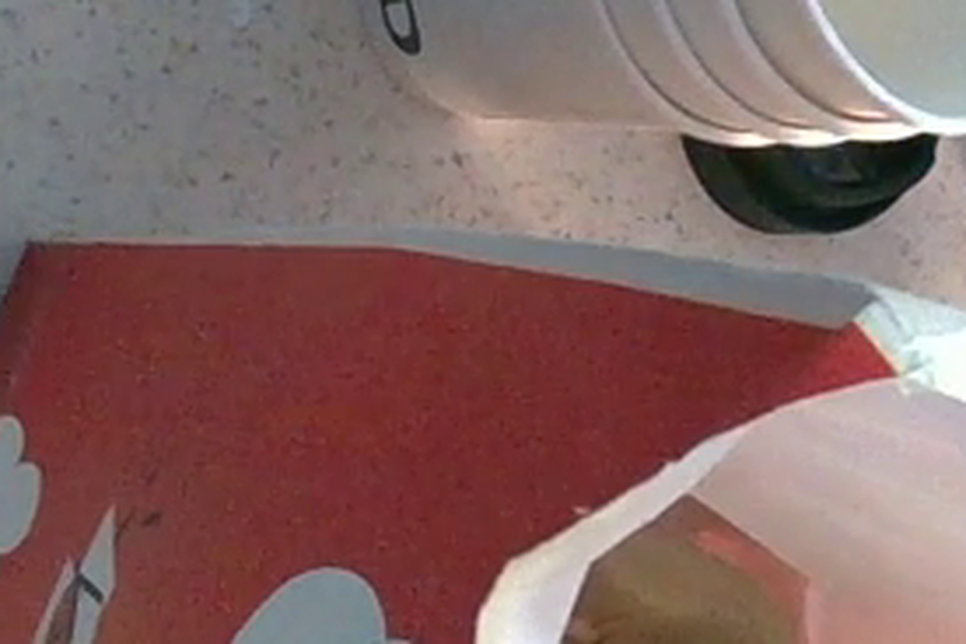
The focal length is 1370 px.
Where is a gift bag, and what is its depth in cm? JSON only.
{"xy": [635, 421], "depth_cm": 9.9}
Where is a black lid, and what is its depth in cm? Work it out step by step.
Position in the image: (775, 187)
Opposite edges: (701, 185), (915, 185)
Apparent span = 915 − 701 = 214 px
True span ≈ 6.9 cm
Depth = focal length × true span ÷ apparent span = 1370 × 6.9 ÷ 214 = 44.2 cm
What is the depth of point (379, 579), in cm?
11.7
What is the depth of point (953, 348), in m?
0.09
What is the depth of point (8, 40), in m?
0.31
